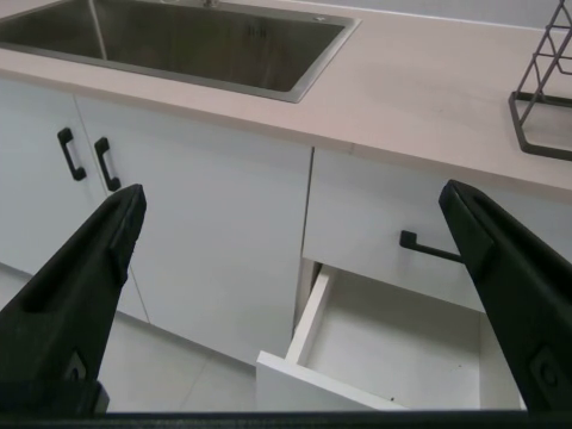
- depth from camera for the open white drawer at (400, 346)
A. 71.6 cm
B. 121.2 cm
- A
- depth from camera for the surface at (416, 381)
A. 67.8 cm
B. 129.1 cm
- A
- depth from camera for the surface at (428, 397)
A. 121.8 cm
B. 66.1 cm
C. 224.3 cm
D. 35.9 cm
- B
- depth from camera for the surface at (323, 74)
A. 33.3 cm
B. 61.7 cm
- B
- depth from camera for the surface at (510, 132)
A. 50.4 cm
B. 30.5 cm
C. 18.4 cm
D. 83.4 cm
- A
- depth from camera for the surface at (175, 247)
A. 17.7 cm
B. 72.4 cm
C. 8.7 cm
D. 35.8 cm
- B
